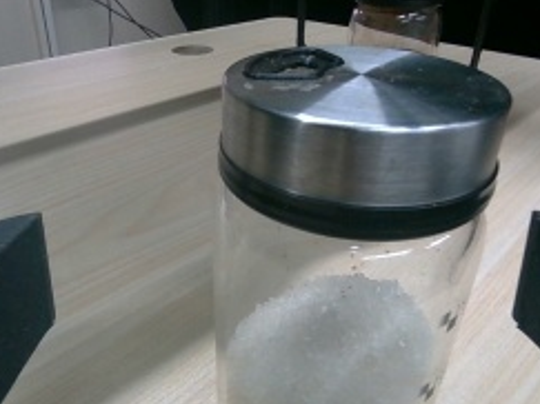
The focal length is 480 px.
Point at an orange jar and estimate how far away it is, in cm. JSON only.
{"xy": [401, 1], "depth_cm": 30.8}
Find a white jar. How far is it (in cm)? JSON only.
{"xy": [354, 258], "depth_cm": 8.9}
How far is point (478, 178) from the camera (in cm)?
8.6
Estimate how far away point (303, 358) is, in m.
0.102
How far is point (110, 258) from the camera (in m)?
0.230
